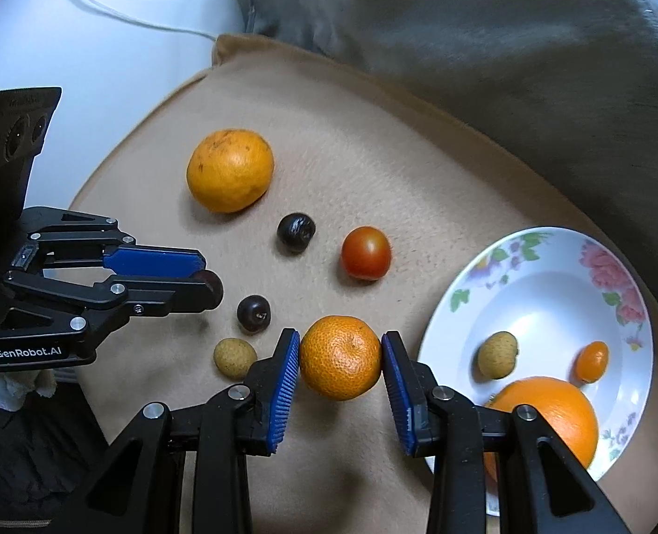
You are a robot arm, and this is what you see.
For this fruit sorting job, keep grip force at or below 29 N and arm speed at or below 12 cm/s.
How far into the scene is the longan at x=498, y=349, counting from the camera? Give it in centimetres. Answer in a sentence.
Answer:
Looking through the camera, the longan at x=498, y=349 is about 13.0 cm away.
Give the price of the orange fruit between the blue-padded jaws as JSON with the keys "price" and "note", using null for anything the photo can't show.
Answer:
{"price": null, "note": "The price can't be told from the photo."}
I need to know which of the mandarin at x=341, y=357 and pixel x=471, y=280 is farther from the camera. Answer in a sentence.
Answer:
Of the two, the mandarin at x=341, y=357 and pixel x=471, y=280, the farther is pixel x=471, y=280.
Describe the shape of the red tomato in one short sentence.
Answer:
The red tomato is round, like a slightly oval ball.
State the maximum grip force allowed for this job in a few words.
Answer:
29 N at most
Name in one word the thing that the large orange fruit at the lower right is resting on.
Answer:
Plate
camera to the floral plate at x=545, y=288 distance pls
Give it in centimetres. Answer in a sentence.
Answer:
The photo places the floral plate at x=545, y=288 at a depth of 14.1 cm.
